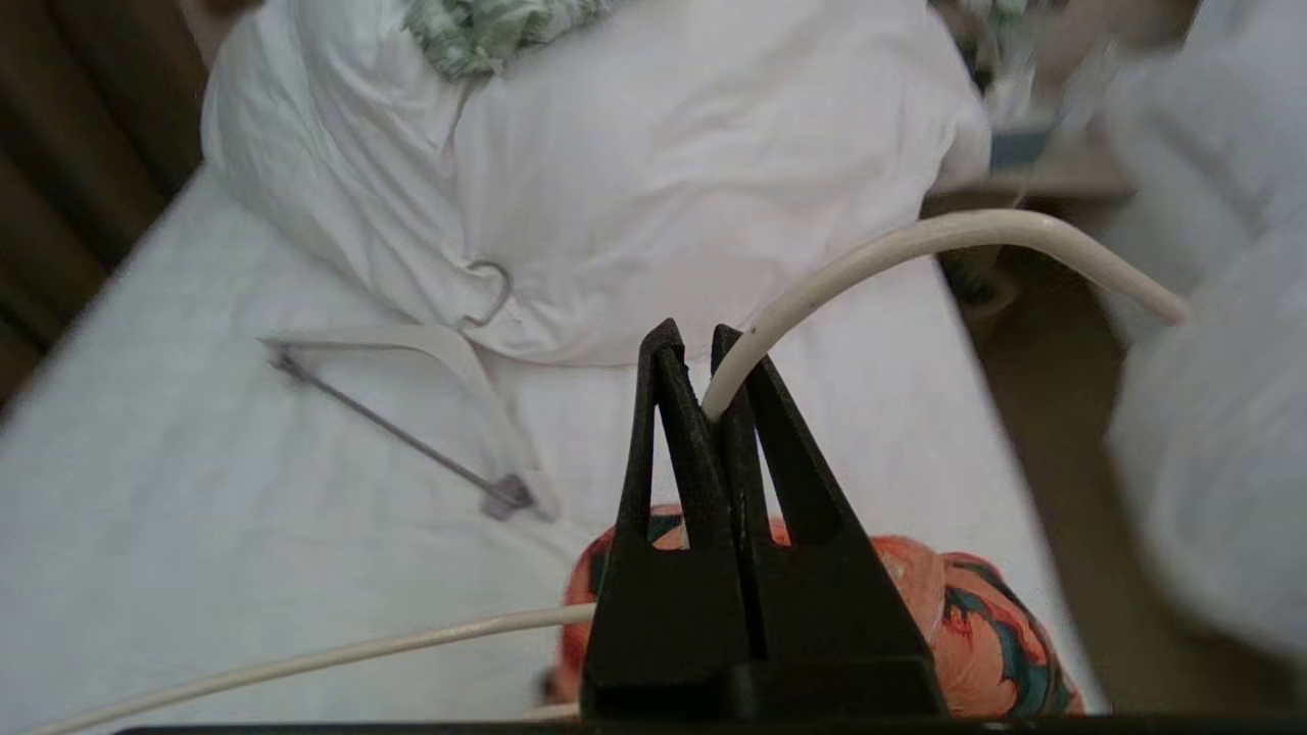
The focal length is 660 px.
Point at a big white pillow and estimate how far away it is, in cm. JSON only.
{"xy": [715, 139], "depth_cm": 73.5}
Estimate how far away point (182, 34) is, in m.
1.59
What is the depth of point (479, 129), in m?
0.73
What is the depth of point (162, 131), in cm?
168.1
